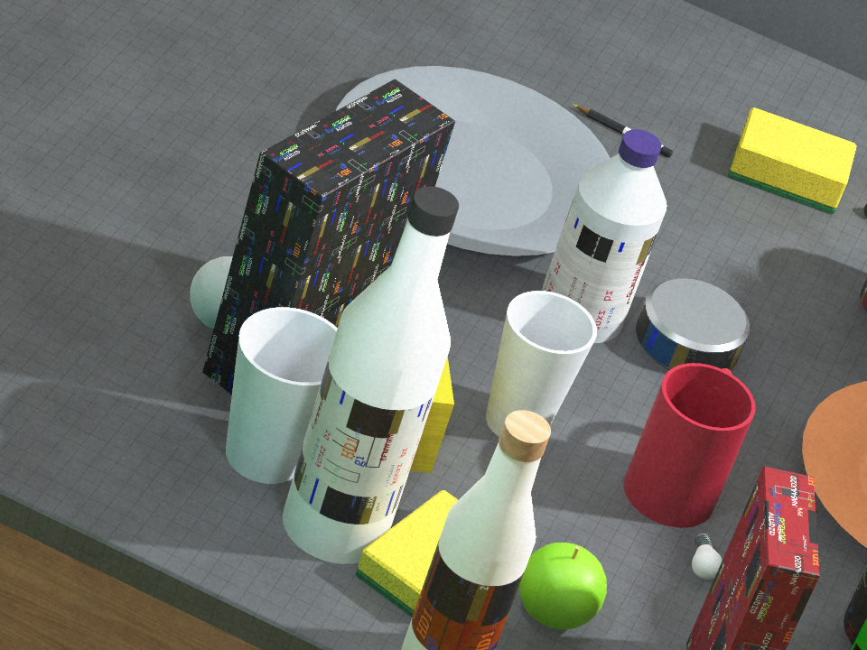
Prompt: Roughly how far is the point at (305, 361) from the point at (794, 497) in the actual scene? (Unit: metres)
Response: 0.37

Prompt: Please report the distance between the lens and the point at (786, 397). (Unit: metres)
Response: 2.41

Prompt: Would the bottle @ (483, 547) be farther from the viewpoint than the point at (711, 100)?
Response: No

Prompt: Is distance camera to the point at (794, 497) smaller than 5 metres?
Response: Yes

Prompt: how far between the cup @ (538, 356) and the bottle @ (483, 547)
(Unit: metres)
Response: 0.27

Prompt: What distance separates the bulb @ (705, 558) from the camera? (Unit: metres)
Response: 2.22

Prompt: how far away is the cup @ (538, 356) from the camera in this shot
(Unit: metres)
Response: 2.23

Prompt: From where this photo was taken, how far away is the point at (135, 188)? (Unit: metres)
Response: 2.41

